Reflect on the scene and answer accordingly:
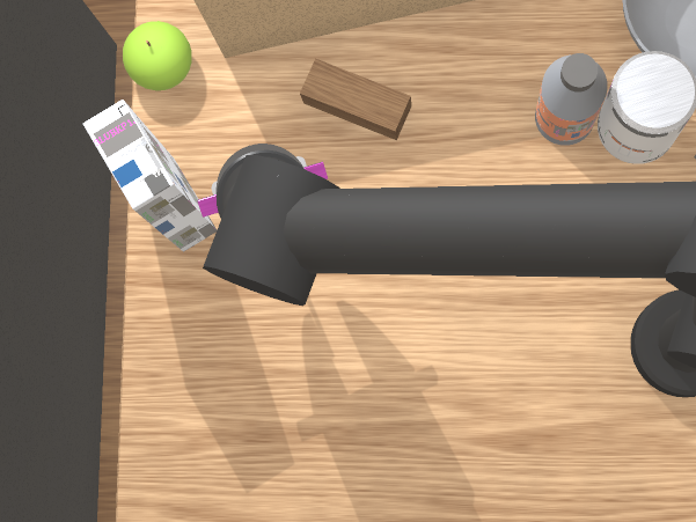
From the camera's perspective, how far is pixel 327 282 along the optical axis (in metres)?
1.15

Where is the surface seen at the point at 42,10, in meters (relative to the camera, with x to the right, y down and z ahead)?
(-0.416, -0.340, 1.670)

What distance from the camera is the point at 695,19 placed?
1.16 metres

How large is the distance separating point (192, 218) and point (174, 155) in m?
0.12

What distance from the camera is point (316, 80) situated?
114.9 centimetres

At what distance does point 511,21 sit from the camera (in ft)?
3.86

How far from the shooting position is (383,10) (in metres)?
1.16

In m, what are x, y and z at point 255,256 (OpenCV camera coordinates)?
(-0.058, -0.003, 0.772)

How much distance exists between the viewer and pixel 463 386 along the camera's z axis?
1.12 metres

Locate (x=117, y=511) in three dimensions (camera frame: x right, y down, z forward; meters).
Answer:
(-0.212, 0.230, 1.126)

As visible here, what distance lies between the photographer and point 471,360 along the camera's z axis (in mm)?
1123

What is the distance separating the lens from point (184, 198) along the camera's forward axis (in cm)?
102.5

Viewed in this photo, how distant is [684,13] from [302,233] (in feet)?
1.87

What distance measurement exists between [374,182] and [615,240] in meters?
0.50

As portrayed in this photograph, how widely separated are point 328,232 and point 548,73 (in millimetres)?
384

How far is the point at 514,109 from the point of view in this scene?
1162 mm
